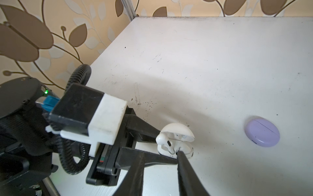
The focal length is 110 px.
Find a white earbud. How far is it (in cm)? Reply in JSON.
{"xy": [165, 141], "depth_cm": 14.1}
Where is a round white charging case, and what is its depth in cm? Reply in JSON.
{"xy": [184, 131], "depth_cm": 14.4}
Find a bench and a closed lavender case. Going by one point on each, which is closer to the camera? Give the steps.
Bench: pixel (203, 59), depth ≈ 35.0 cm
Closed lavender case: pixel (261, 134), depth ≈ 20.4 cm
Depths: 20.4 < 35.0
Closer to the camera: closed lavender case
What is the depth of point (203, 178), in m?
0.205
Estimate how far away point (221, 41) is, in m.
0.370
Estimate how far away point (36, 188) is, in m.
0.266
